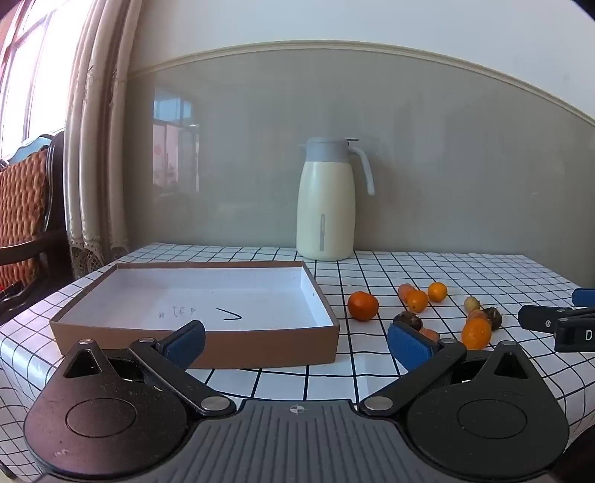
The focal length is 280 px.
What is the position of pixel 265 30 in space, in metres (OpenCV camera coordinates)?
(-0.091, -0.641, 0.591)

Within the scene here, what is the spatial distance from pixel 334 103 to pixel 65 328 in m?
0.721

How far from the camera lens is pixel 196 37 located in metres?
0.605

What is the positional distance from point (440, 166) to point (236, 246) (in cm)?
59.5

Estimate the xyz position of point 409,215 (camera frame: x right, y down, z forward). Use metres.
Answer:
(0.297, -0.109, 0.693)

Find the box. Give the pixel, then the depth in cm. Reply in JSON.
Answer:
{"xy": [260, 348], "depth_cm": 26.2}

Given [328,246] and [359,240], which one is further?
[359,240]

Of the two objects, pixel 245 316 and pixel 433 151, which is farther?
pixel 433 151

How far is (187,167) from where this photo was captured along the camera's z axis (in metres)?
0.708

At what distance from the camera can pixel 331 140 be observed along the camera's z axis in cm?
55.8

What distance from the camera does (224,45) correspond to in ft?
2.003

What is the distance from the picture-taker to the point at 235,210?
728mm

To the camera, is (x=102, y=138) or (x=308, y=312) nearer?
(x=308, y=312)

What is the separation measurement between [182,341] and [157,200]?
0.758 meters

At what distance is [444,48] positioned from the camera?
552mm

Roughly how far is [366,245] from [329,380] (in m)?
0.515

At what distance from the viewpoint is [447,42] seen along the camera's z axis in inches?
21.45

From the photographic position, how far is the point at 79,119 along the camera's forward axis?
0.538 metres
